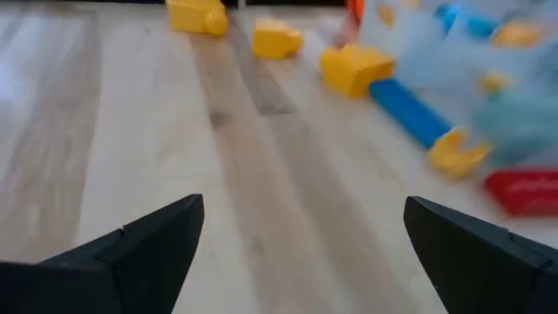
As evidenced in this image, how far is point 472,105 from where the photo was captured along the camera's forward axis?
0.805 ft

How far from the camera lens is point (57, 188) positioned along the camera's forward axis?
17.7cm

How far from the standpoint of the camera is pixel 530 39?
306 mm

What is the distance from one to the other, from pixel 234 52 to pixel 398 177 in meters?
0.233

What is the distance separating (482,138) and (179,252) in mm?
260

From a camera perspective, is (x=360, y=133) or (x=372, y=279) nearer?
(x=372, y=279)

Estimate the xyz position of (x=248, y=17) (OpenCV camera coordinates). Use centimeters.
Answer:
(-4.7, -21.3, 42.5)

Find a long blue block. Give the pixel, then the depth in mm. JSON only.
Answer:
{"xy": [414, 110], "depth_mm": 267}

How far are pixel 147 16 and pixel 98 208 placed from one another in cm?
31.6

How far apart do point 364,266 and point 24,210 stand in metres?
0.201

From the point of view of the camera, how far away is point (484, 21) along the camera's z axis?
0.308 m

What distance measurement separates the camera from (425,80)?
0.302 m

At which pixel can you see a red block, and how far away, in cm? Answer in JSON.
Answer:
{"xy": [523, 189], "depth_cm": 19.9}

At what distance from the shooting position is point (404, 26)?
284 millimetres

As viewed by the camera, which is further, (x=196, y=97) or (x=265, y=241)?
(x=196, y=97)

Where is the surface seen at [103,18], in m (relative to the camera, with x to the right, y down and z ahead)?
(-0.226, -0.179, 0.361)

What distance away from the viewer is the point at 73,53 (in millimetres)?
293

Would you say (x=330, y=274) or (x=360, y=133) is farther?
(x=360, y=133)

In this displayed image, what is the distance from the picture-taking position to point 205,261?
0.156 meters
